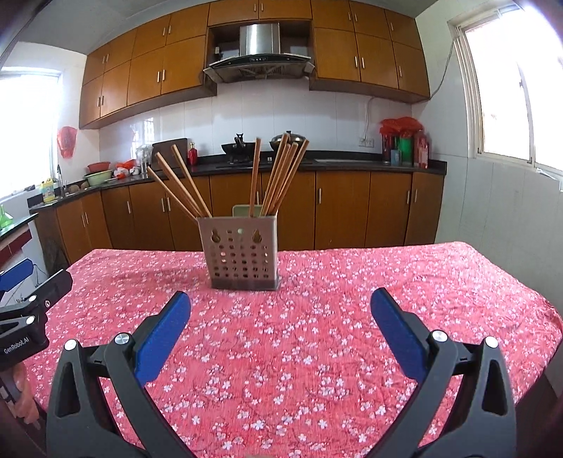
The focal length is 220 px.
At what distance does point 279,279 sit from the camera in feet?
1.399

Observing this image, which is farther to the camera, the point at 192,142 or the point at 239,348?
the point at 192,142

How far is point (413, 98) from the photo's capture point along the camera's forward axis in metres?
1.570

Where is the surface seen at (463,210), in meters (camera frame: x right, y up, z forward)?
(1.448, 0.149, 1.267)

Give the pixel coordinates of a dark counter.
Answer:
(352, 159)

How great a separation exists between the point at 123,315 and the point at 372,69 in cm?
214.3

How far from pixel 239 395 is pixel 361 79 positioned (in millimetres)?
2016

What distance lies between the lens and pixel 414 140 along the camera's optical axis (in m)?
1.644

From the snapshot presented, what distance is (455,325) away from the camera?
0.245 metres

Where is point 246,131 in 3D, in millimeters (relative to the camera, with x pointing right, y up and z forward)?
(-333, 931, 1920)

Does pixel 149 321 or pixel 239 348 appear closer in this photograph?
pixel 149 321

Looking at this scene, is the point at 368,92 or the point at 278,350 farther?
the point at 368,92

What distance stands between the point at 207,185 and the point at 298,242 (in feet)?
2.674

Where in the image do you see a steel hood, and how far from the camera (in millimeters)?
[259,53], 1376 millimeters

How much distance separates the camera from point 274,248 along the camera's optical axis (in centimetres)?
36.4

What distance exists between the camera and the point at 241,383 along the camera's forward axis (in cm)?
20.7

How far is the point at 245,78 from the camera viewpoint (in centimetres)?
167.2

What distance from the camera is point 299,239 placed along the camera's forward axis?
166.8 cm

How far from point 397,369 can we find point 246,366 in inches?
7.61
